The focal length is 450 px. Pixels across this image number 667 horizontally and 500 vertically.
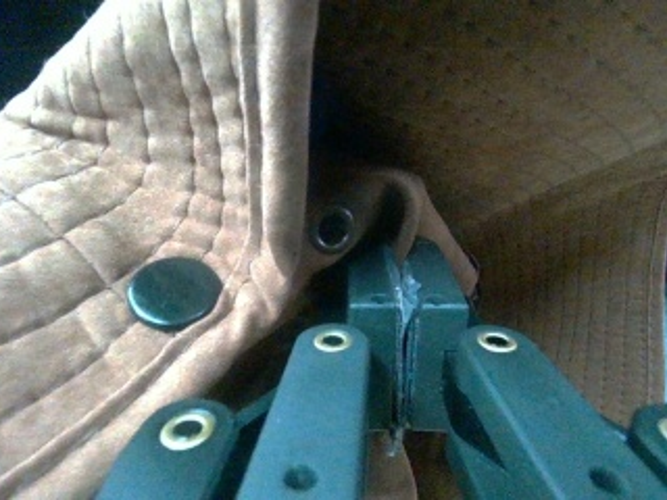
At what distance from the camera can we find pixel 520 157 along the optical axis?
0.372 ft

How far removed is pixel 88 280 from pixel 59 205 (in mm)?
21

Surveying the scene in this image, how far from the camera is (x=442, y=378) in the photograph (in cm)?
7.8

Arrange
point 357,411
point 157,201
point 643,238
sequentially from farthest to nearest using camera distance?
1. point 643,238
2. point 157,201
3. point 357,411

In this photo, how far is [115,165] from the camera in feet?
0.379

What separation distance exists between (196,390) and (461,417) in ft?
0.149

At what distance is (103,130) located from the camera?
117 millimetres

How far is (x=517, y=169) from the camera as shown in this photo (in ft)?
0.389

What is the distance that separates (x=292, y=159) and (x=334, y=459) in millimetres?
46

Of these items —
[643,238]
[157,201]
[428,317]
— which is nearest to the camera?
[428,317]

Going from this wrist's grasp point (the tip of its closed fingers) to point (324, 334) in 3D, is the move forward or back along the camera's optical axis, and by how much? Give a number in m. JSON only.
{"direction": "back", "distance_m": 0.039}

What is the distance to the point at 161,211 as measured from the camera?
0.106 m

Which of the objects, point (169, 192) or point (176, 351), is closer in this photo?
point (176, 351)

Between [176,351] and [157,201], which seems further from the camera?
[157,201]

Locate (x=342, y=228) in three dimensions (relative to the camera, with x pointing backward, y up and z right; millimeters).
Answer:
(-91, 4, 2)

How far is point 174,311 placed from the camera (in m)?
0.088

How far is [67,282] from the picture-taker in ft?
0.302

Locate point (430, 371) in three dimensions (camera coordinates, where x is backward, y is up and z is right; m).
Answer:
(-0.079, -0.021, 0.017)

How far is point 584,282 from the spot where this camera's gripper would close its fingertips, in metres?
0.094

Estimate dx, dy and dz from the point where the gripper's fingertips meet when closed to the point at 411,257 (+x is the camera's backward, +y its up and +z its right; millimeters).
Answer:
(18, 5, 5)

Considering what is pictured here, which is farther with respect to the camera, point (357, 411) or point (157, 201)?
point (157, 201)

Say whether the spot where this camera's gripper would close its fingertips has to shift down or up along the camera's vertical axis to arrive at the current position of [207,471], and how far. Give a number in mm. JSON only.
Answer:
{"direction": "down", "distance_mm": 19}

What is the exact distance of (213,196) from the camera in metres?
0.102

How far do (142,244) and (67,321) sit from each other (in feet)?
0.069

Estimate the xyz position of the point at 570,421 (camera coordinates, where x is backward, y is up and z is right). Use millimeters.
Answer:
(-54, -21, 28)

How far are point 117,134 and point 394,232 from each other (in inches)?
2.92
